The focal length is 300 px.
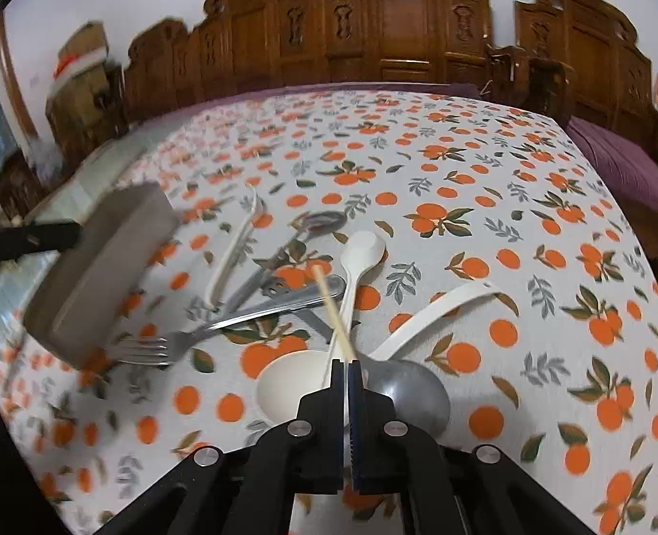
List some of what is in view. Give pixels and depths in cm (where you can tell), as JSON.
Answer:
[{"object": "steel fork", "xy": [229, 324], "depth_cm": 20.3}, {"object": "white ladle", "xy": [292, 381], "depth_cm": 15.4}, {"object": "pale chopstick", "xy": [333, 312]}]

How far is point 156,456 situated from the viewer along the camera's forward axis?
140 mm

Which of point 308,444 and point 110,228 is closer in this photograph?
point 308,444

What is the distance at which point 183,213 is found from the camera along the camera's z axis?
320 millimetres

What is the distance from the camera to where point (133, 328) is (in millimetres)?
216

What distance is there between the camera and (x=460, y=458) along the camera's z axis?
0.06m

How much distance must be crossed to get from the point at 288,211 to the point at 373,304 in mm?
136

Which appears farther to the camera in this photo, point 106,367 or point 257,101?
point 257,101

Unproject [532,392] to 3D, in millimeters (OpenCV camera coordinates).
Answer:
(123, 73, 136)

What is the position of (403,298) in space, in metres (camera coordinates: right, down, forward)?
(0.051, 0.021, 0.197)

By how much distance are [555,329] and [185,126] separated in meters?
0.81

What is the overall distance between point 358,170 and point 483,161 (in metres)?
0.15

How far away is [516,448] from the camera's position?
11.6 centimetres

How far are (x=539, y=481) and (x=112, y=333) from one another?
1.126 ft

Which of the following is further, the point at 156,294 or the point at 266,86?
the point at 266,86

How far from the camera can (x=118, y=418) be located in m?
0.16

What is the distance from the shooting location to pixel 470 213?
0.811 feet

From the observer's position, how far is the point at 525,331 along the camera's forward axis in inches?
6.45
